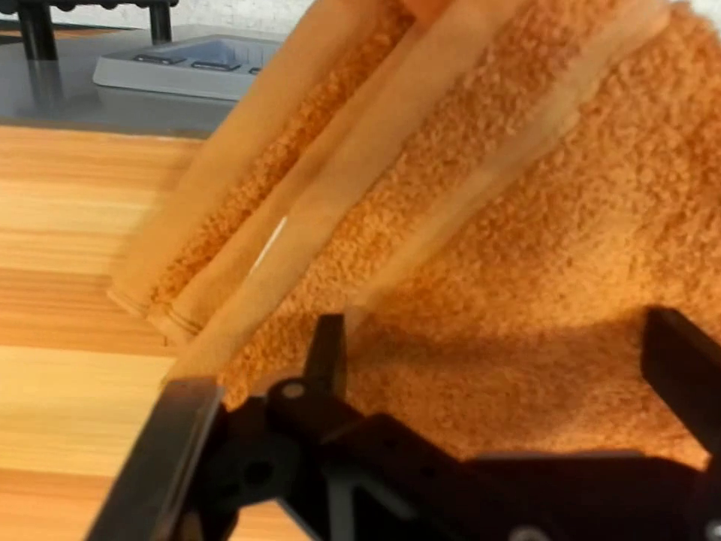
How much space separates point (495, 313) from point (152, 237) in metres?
0.102

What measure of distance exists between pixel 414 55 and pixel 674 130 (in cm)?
6.4

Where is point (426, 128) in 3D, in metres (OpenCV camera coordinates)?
(0.016, -0.035, 0.133)

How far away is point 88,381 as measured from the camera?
0.204m

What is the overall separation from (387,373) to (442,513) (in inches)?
3.59

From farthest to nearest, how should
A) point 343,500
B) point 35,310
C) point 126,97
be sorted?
point 126,97 → point 35,310 → point 343,500

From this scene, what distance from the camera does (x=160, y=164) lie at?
0.164 metres

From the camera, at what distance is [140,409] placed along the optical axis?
8.18 inches

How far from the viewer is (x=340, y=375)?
0.134 m

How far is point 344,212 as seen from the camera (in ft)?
0.473

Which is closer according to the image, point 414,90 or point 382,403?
point 414,90

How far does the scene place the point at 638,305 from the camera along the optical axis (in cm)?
14.4

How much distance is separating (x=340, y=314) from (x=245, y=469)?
0.052 metres

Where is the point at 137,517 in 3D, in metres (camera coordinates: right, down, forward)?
(-0.032, 0.036, 0.083)

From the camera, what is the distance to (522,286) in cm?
14.4

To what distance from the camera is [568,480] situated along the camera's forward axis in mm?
87

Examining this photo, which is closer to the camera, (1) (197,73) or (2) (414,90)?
(2) (414,90)

